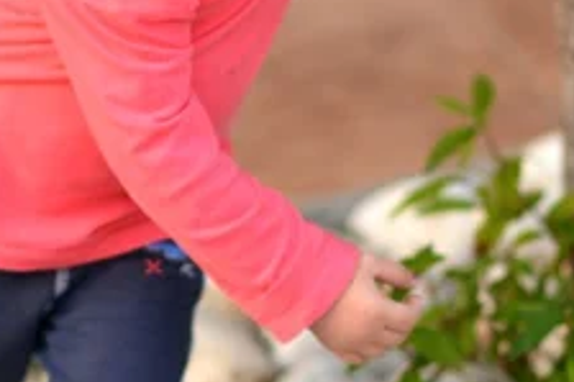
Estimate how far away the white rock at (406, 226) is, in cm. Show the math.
Opposite edges: (351, 211), (480, 224)
Physical size ~ 8.5 cm
Apparent size = sqrt((480 - 351)**2 + (224 - 211)**2) = 130 px
Focal length ~ 3730 px
Depth = focal length * physical size / apparent size = 3730 * 8.5 / 130 = 243.9 cm
